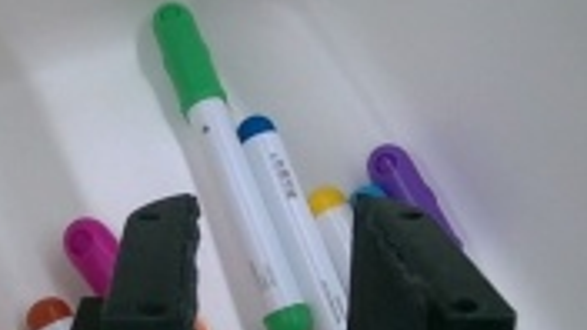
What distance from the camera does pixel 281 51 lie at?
29.3 cm

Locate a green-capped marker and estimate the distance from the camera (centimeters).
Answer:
(225,161), 26.1 centimeters

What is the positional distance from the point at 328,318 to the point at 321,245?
0.026 m

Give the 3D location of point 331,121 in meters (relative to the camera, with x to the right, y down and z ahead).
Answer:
(0.014, -0.017, 0.287)

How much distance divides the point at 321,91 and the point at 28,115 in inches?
4.44

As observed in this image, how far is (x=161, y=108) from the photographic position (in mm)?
272

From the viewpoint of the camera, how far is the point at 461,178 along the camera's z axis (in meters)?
0.273

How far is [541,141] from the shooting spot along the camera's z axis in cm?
23.7

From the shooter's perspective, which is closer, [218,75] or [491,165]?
[491,165]

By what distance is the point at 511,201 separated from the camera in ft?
0.842

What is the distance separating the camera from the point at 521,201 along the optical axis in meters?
0.253

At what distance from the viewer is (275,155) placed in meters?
0.259

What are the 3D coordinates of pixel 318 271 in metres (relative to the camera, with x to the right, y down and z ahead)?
(0.008, 0.036, 0.245)

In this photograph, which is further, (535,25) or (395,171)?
(395,171)

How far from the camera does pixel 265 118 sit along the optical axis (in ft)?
0.856

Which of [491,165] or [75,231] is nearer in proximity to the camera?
[75,231]

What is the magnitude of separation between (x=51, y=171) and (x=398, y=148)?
0.412ft

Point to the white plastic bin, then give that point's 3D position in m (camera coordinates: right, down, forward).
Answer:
[575, 88], at (0.080, -0.022, 0.220)

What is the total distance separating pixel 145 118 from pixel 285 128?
54 millimetres
